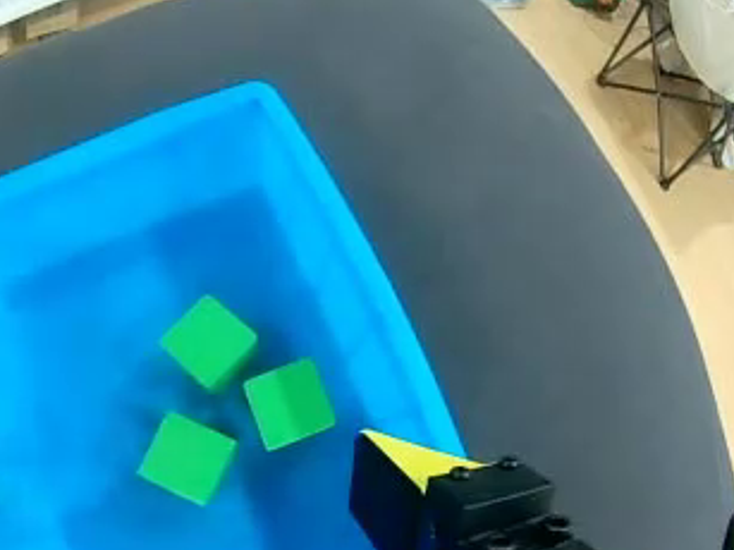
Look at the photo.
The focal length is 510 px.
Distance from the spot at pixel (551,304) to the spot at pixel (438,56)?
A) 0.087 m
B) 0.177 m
B)
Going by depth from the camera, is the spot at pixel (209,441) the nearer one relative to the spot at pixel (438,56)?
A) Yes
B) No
A)
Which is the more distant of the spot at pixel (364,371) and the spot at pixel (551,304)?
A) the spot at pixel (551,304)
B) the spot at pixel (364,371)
A)
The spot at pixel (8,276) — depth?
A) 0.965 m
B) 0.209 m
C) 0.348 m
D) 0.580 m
B)
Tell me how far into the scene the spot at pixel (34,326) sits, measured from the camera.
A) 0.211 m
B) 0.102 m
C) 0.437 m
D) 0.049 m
A)
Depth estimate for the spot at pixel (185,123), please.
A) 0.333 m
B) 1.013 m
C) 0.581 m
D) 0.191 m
D)
